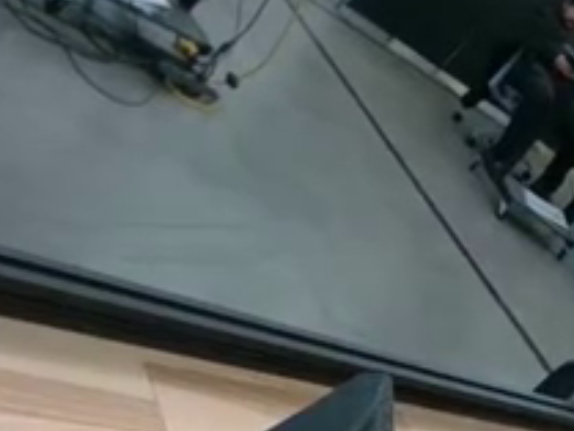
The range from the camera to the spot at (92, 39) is 315.3cm.
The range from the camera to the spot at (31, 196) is 220.8cm.
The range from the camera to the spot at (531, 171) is 425.6cm.
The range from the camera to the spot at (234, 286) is 240.2cm.
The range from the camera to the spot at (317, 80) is 422.8cm.
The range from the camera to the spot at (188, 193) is 267.6cm.
